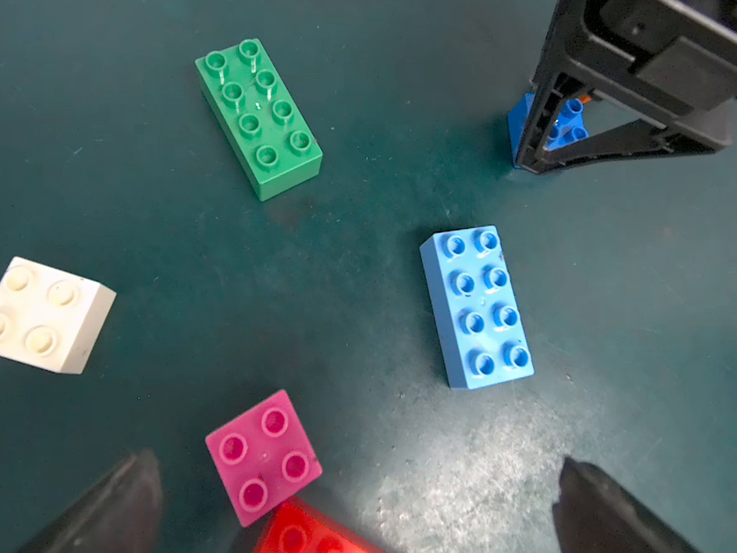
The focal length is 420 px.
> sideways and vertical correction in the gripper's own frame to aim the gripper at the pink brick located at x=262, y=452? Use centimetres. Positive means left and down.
[+3.5, +3.9]
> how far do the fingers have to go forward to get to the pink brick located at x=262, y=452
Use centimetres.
4.1
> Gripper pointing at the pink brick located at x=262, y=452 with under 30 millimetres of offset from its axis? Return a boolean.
false
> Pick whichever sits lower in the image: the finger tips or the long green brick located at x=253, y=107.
the finger tips
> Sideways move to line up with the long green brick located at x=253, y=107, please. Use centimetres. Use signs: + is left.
+4.7
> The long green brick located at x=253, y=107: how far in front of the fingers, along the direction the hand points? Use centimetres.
13.2
